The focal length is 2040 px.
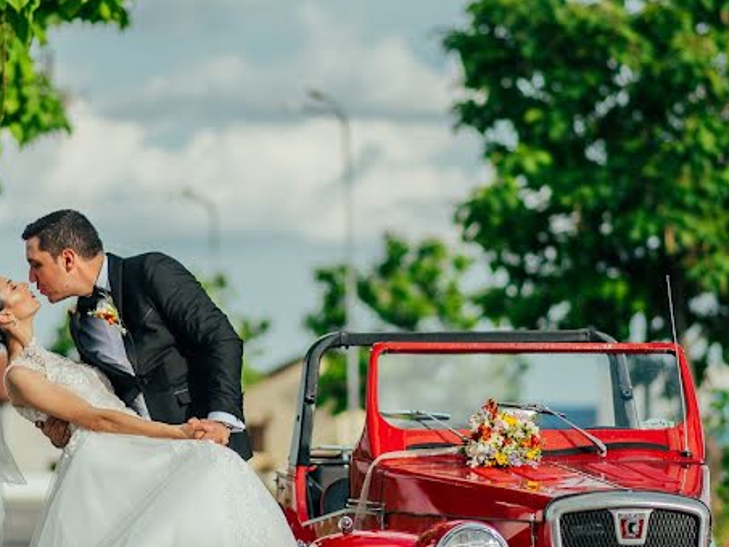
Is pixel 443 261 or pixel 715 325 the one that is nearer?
pixel 715 325

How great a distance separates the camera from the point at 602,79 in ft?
78.5

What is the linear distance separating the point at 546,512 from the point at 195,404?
1439 mm

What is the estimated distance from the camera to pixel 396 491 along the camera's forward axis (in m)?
8.71

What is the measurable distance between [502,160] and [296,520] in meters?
14.6

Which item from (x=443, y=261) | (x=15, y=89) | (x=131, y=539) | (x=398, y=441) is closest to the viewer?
(x=131, y=539)

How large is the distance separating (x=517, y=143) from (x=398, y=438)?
50.0ft

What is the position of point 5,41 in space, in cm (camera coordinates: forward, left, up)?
(971, 170, 110)

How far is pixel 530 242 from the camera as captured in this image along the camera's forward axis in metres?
24.5

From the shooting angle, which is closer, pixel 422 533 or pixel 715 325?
pixel 422 533

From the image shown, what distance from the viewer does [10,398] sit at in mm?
7981

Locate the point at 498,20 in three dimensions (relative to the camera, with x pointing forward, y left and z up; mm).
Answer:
(24316, -1584, 3005)

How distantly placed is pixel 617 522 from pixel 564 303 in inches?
658

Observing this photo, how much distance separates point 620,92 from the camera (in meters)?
24.0

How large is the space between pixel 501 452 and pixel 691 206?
48.6 feet

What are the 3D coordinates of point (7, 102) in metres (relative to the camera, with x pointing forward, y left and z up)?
(15.95, 2.79, 1.34)

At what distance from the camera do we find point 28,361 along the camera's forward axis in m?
7.85

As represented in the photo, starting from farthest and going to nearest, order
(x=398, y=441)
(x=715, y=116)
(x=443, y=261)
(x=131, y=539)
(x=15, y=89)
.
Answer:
1. (x=443, y=261)
2. (x=715, y=116)
3. (x=15, y=89)
4. (x=398, y=441)
5. (x=131, y=539)

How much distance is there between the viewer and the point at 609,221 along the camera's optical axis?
78.8 feet

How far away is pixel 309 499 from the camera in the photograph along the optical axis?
9.81m

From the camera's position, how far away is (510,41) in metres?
24.5

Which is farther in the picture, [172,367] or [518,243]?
[518,243]

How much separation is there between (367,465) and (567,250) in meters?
15.4
